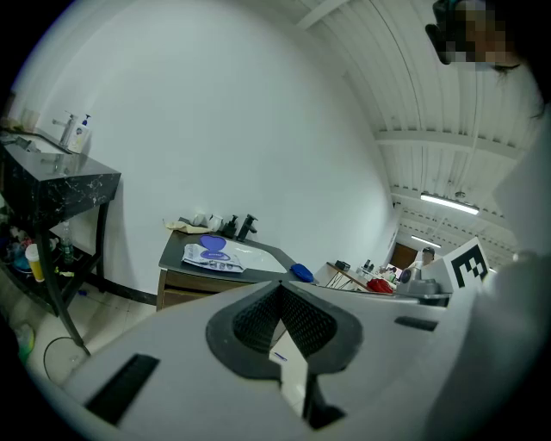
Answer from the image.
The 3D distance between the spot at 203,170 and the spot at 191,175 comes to 71 mm.
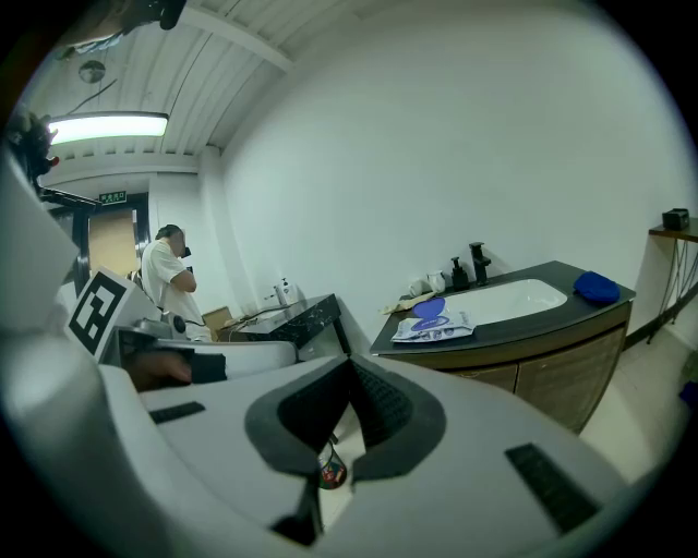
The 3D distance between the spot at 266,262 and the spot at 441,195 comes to 1327 mm.
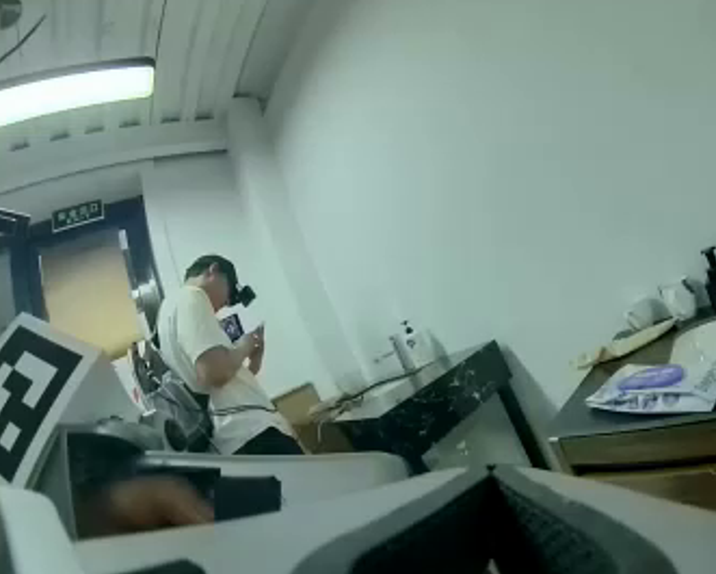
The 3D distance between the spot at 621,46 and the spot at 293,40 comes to 1823 mm.
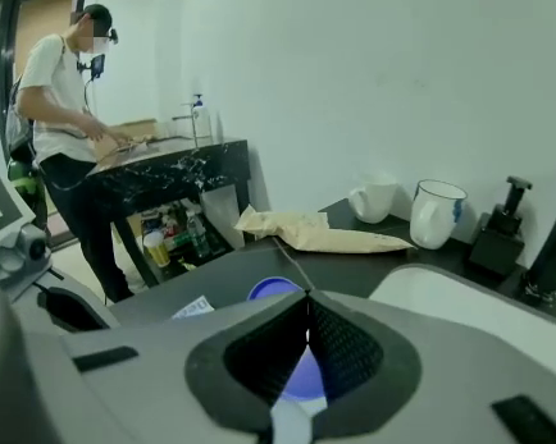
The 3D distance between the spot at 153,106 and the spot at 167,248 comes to 1169 mm.
